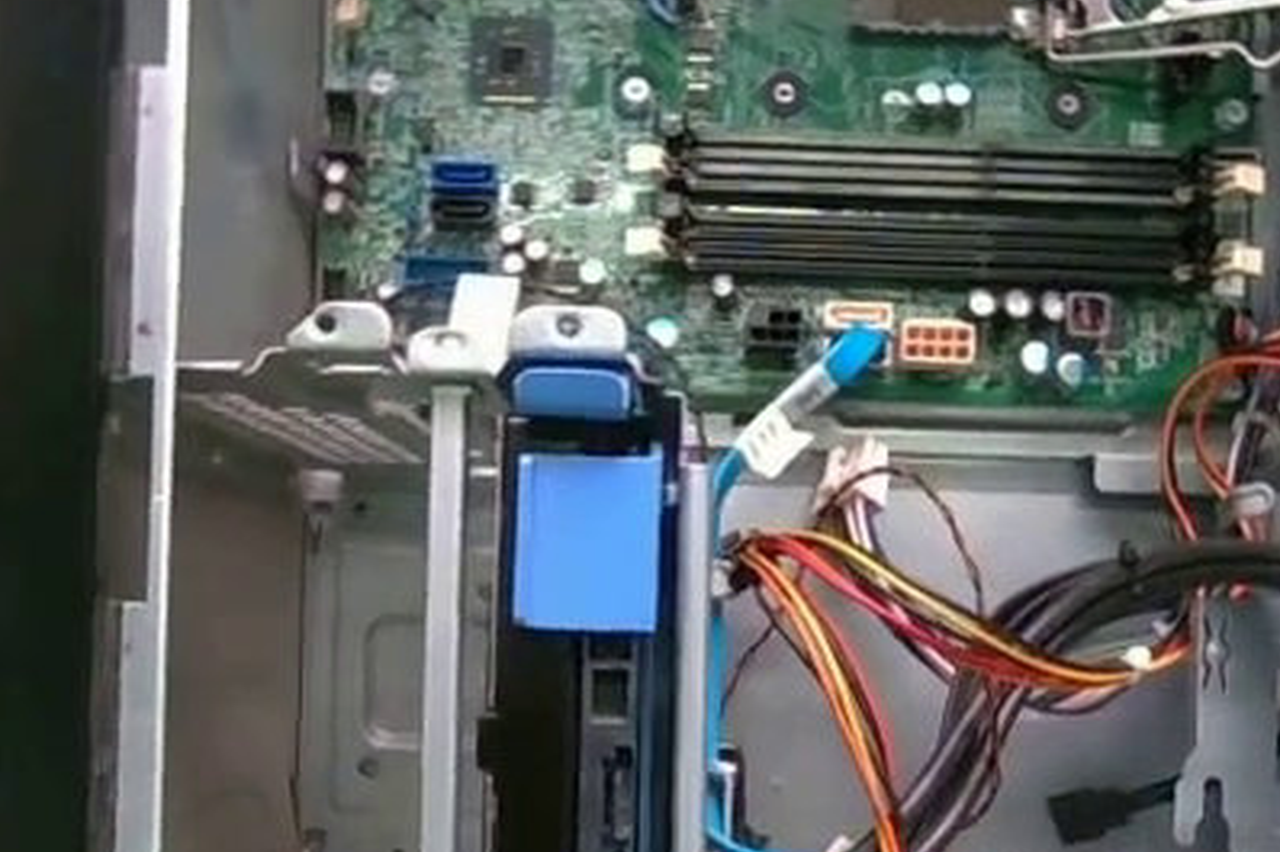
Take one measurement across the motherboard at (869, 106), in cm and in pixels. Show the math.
Real span ≈ 24.5 cm
Endpoints: (329, 106), (1255, 106)
Span in pixels = 1255 − 329 = 926 px
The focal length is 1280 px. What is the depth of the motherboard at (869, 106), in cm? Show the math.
Depth = focal length × real span / span in pixels = 1280 × 24.5 / 926 = 33.9 cm
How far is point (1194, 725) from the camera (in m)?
0.292
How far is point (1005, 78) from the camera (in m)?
0.339
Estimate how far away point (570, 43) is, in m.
0.337
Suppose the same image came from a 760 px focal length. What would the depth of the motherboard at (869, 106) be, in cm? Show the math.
Depth = focal length × real span / span in pixels = 760 × 24.5 / 926 = 20.1 cm
